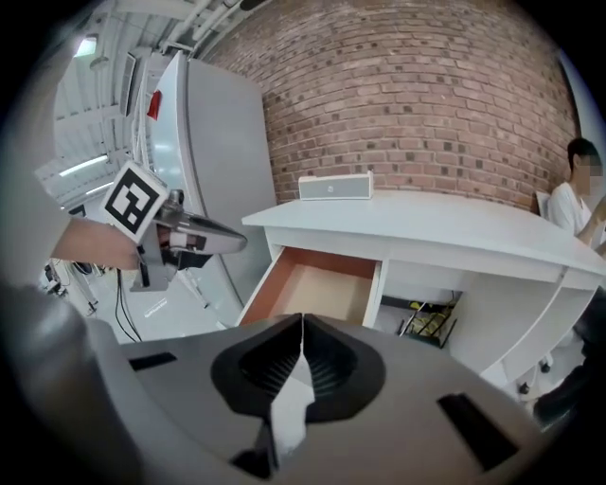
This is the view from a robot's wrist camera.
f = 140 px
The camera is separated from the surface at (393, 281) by 781 mm.
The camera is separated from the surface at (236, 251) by 197 mm.
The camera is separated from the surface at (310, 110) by 640 mm.
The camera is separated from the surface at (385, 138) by 553 mm.
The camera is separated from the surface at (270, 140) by 830 mm.
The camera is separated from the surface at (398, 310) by 804 mm.
